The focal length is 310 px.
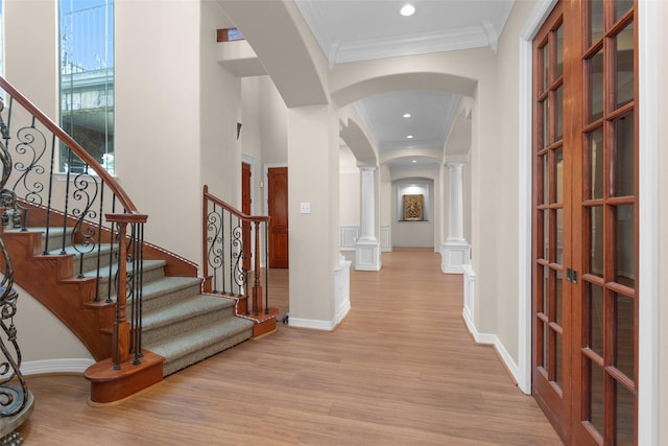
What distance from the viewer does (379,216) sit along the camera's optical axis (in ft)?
27.6

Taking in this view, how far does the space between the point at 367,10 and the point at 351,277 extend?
472 centimetres

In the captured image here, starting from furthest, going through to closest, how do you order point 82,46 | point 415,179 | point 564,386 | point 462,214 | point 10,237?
point 415,179 > point 462,214 > point 82,46 > point 10,237 > point 564,386

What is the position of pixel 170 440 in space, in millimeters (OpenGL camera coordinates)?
(-875, -1163, -1671)

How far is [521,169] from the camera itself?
7.08 ft

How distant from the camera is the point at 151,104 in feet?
12.0

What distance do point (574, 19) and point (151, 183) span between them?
13.1 ft

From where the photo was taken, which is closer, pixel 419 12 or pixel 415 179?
pixel 419 12

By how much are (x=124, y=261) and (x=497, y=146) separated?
3199 mm

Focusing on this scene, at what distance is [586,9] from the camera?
4.79 ft

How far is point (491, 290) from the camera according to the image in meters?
2.94

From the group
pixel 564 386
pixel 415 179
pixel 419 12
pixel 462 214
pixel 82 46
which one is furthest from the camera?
pixel 415 179

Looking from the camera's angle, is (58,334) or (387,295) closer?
(58,334)

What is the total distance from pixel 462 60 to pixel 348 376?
3.03 meters

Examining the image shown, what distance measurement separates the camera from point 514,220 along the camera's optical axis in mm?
2311

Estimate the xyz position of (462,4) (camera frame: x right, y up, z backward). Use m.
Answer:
(1.07, 1.81, -2.59)

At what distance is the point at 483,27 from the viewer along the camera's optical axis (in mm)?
2824

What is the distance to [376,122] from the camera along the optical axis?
6.02 m

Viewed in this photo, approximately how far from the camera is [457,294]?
16.1ft

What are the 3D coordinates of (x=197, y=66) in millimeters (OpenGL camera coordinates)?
(-1559, 1792, -3570)

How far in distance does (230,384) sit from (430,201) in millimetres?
11126

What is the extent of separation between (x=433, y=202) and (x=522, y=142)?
10240 mm
